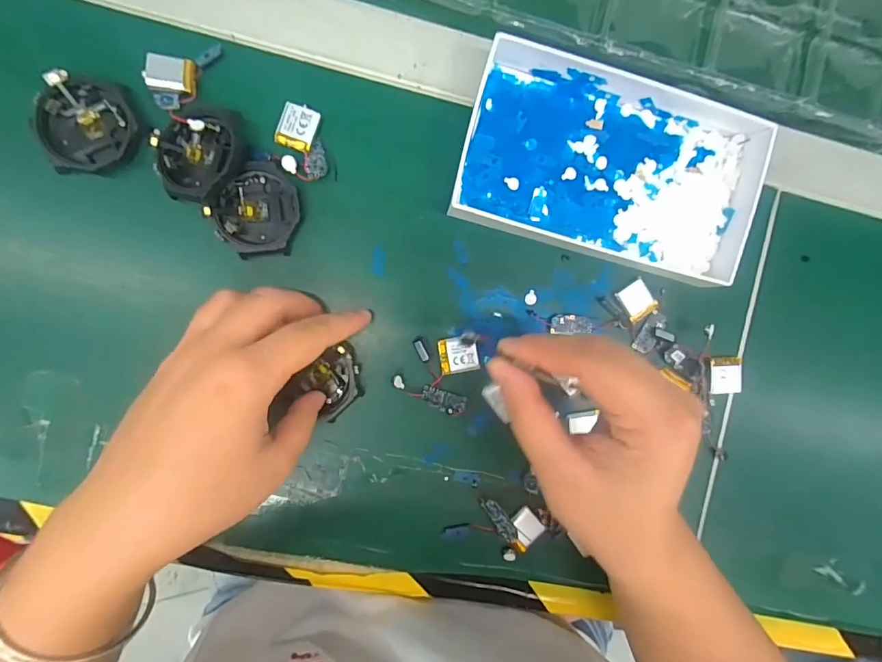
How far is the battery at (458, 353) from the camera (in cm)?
26.6
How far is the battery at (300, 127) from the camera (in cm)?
25.2
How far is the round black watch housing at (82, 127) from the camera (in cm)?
23.8
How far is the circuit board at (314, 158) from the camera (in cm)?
25.3
